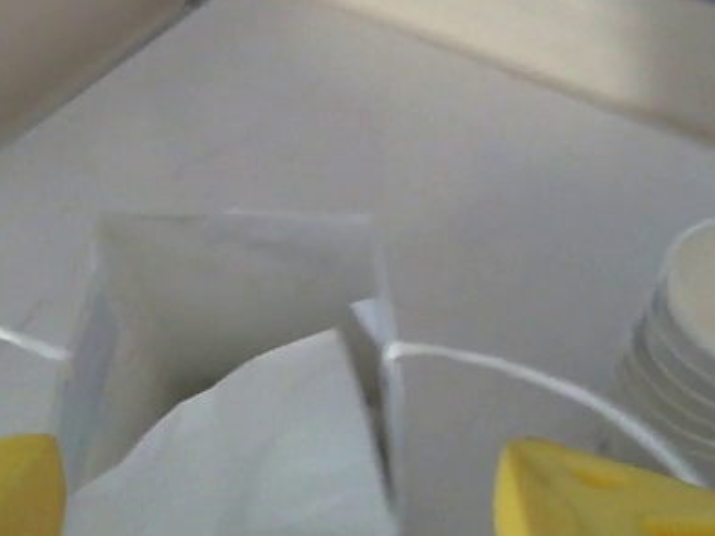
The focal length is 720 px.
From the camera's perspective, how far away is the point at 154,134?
697mm

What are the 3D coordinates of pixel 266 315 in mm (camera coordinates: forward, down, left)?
(337, 22, 43)

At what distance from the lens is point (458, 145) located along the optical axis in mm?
671

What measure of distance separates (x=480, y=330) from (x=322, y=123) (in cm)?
26.4

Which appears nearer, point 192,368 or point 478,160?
point 192,368

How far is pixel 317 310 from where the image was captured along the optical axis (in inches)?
13.05

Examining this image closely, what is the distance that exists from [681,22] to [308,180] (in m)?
0.333

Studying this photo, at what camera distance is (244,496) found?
313 mm

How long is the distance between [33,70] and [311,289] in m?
0.610

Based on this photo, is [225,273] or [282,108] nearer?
[225,273]

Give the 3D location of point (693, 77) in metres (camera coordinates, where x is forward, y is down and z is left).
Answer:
(0.631, -0.161, -0.282)

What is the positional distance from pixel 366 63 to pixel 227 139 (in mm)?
174

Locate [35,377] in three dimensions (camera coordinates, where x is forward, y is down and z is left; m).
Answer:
(0.540, 0.086, 0.250)

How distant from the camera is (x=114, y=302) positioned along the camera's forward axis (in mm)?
304

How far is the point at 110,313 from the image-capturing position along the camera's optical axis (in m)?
0.300

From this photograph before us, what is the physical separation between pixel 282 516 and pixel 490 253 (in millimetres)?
330

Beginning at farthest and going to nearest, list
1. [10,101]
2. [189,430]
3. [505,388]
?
[10,101] → [505,388] → [189,430]

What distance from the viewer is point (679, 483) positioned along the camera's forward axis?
0.276 feet

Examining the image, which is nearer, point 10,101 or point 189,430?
point 189,430

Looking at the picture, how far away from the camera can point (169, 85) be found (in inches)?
29.19

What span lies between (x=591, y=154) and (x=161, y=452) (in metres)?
0.500

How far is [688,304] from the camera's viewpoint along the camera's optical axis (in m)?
0.342

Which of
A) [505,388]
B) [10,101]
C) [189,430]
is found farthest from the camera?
[10,101]
